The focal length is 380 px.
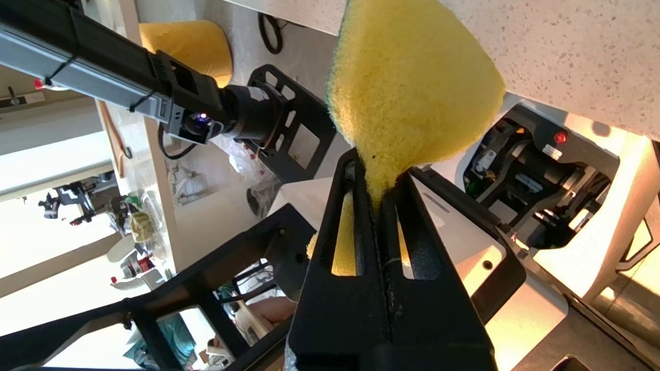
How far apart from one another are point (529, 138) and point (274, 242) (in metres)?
0.919

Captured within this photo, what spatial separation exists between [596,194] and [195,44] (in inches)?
80.80

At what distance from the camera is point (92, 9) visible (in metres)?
1.227

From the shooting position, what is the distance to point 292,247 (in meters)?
0.316

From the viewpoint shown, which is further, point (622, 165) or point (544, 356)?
point (622, 165)

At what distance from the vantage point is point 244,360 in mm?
273

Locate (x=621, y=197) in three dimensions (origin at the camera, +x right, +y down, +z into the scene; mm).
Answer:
(676, 28, 868)

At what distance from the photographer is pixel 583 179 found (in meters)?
1.010

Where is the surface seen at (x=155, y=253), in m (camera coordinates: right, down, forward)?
(-0.773, 0.303, 1.702)

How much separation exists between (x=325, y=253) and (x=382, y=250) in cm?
1.5

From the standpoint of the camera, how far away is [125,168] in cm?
168.1

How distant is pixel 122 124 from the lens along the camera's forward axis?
148.9 centimetres

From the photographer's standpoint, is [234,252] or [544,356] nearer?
[234,252]

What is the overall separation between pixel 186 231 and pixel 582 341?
154.2 cm

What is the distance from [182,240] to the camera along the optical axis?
1.622 m

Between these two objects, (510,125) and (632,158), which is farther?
(510,125)

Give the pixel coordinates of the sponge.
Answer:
[413,76]

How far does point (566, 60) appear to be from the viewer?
32.1 cm
